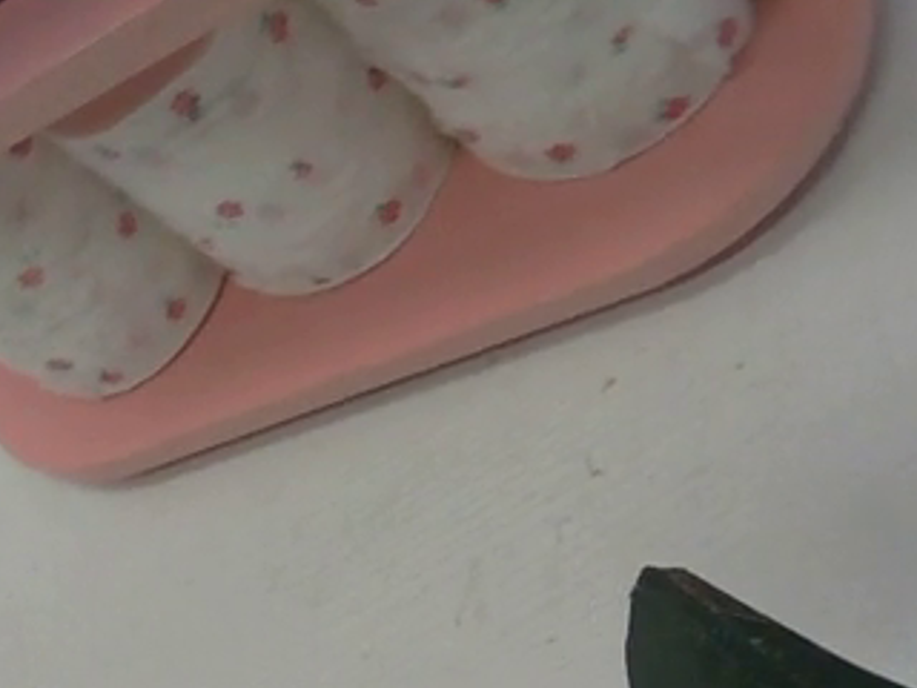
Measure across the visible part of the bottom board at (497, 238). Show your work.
True span ≈ 34.4 cm
Edge pixels: (26, 463), (867, 62)
Span in pixels = √((867 − 26)² + (463 − 62)²) = 932 px
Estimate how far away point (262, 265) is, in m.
0.43
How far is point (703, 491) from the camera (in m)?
0.37
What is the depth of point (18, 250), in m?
0.42
